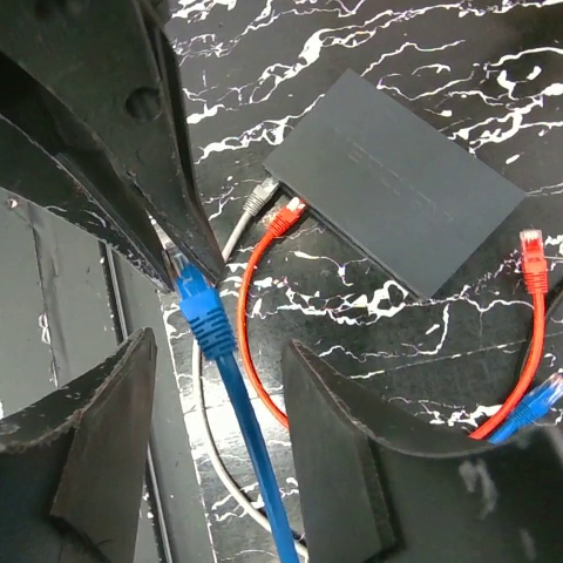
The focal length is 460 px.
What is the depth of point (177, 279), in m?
0.158
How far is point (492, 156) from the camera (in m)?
0.341
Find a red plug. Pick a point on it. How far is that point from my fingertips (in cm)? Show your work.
Where the fingertips would meet: at (213, 346), depth ≈ 14.9 cm
Red plug: at (534, 258), depth ≈ 30.8 cm
Ahead = object depth - fingertip depth = 30.8 - 14.9 = 15.9 cm
Right of the fingertips ≈ 21.6 cm
Down from the fingertips ≈ -3.8 cm
Total distance = √(ahead² + right² + down²) = √(15.9² + 21.6² + (-3.8)²) = 27.1 cm
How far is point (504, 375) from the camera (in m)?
0.321
